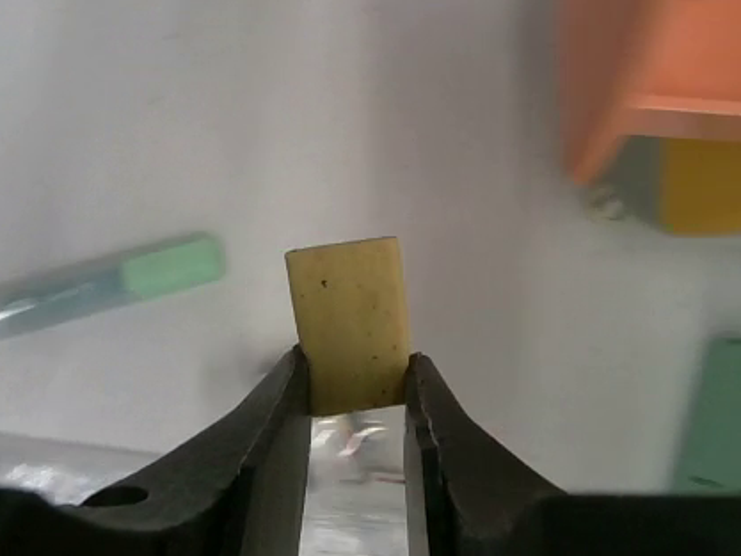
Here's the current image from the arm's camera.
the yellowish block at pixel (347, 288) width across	2.2 centimeters.
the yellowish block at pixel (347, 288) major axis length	3.4 centimeters.
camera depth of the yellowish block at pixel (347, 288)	14.0 centimeters.
